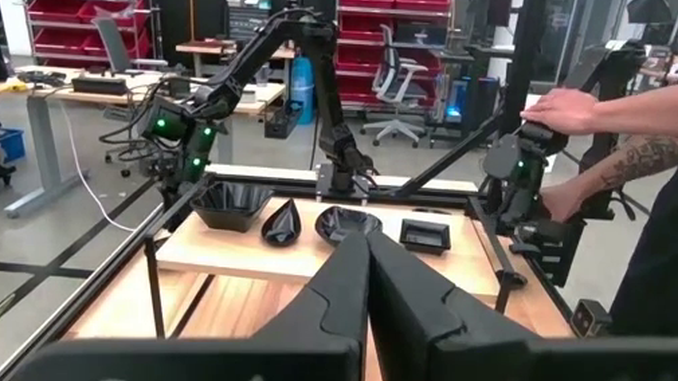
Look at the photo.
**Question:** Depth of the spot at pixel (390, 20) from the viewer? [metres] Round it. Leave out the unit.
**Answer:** 4.0

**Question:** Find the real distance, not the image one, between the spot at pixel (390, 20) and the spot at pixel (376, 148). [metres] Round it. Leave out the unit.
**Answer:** 1.2

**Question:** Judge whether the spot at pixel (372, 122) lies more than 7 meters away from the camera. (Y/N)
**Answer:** N

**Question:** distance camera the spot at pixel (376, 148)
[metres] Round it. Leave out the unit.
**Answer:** 4.1

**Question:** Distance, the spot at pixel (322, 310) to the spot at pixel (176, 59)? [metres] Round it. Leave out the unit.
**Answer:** 5.1

